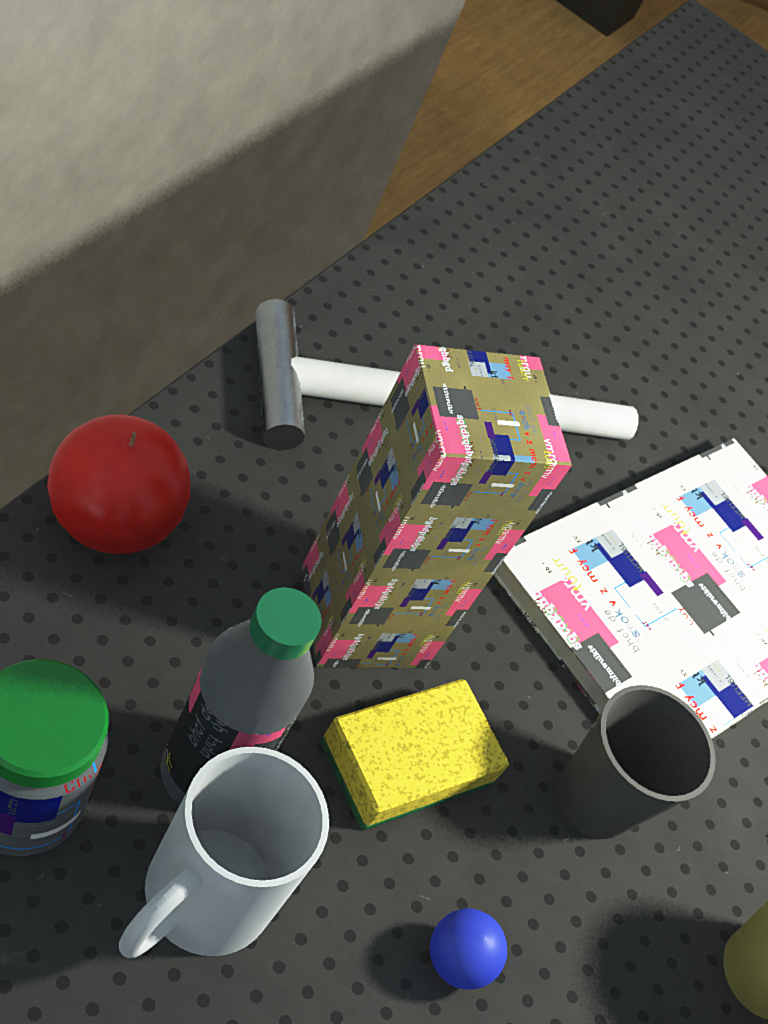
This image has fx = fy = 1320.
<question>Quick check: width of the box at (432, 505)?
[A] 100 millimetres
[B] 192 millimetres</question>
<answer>A</answer>
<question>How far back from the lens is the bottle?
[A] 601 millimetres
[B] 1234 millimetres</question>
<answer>A</answer>
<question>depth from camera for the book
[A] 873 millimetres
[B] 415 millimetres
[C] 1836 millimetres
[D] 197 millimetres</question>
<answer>A</answer>
